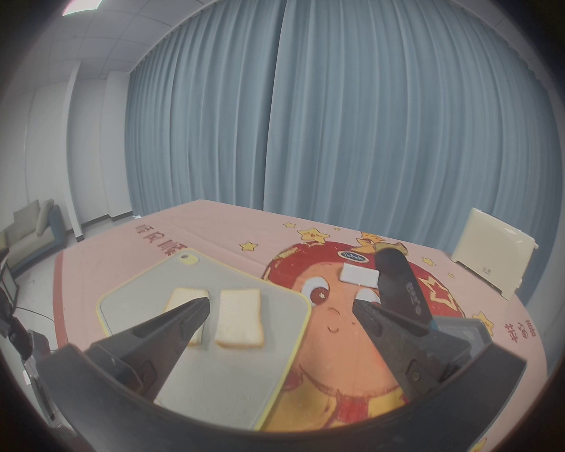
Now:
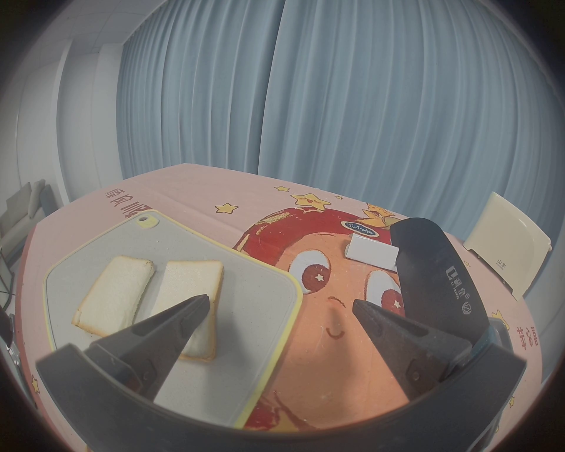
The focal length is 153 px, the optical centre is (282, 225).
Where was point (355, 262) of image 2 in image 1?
[347, 284]
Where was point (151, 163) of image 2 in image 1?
[159, 191]
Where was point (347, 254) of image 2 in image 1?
[341, 278]
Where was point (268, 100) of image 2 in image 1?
[270, 137]
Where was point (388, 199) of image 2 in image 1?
[384, 222]
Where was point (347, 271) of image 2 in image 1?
[341, 290]
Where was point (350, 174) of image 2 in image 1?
[348, 201]
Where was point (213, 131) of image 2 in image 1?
[220, 164]
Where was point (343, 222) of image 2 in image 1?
[340, 252]
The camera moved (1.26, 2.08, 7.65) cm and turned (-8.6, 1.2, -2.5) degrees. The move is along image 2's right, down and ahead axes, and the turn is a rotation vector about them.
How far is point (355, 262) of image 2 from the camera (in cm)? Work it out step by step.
In image 1: (347, 284)
Lens distortion: too large to triangulate
Depth ≈ 16.3 cm
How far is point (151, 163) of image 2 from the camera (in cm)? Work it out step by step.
In image 1: (159, 191)
Lens distortion: too large to triangulate
Depth ≈ 141.8 cm
